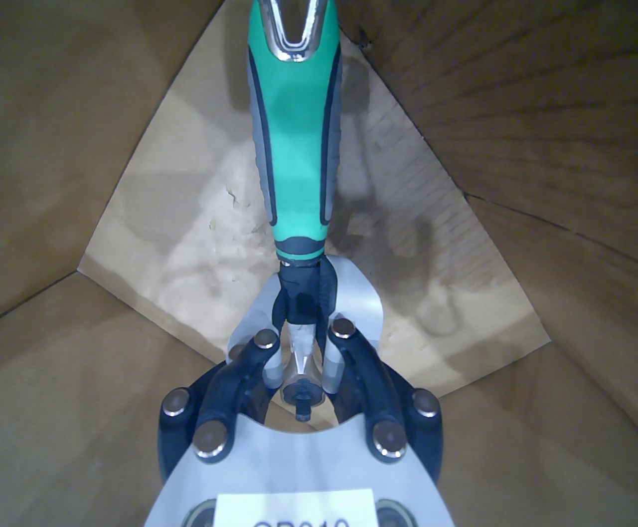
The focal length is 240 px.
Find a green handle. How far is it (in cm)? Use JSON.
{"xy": [295, 99], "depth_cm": 6.5}
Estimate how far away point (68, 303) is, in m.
0.146
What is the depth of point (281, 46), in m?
0.058
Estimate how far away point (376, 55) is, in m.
0.097
